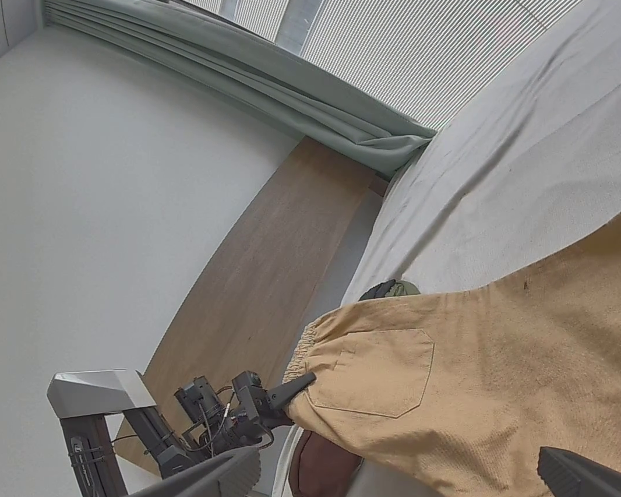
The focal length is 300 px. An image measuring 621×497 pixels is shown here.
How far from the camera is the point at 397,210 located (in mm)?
1041

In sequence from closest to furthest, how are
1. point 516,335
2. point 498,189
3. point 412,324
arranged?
point 516,335, point 412,324, point 498,189

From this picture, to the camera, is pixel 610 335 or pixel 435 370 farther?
pixel 435 370

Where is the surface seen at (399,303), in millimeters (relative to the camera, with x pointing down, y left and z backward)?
(72, -115, -381)

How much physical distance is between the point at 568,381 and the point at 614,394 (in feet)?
0.132

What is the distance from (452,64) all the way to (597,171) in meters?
0.994

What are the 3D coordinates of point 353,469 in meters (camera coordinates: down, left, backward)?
(0.350, -0.051, -0.402)

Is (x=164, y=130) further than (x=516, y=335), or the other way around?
(x=164, y=130)

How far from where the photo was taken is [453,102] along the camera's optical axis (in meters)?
1.106

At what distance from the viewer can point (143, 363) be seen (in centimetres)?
90.2

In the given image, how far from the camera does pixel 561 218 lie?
27.7 cm

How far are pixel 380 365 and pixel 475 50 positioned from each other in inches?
46.05

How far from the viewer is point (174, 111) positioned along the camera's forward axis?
1.389m

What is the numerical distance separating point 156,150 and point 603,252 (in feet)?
4.883

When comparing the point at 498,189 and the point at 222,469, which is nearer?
the point at 222,469

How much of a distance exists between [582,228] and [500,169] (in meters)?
0.282

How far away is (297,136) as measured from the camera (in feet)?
4.788

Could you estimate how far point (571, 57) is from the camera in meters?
0.435

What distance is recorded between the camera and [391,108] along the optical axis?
1.203m

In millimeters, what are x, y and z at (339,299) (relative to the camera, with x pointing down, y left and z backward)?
(191, -105, -1132)

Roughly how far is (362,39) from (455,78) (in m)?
0.397

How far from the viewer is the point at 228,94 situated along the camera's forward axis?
138.7cm

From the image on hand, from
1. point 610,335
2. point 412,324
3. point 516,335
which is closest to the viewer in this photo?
point 610,335
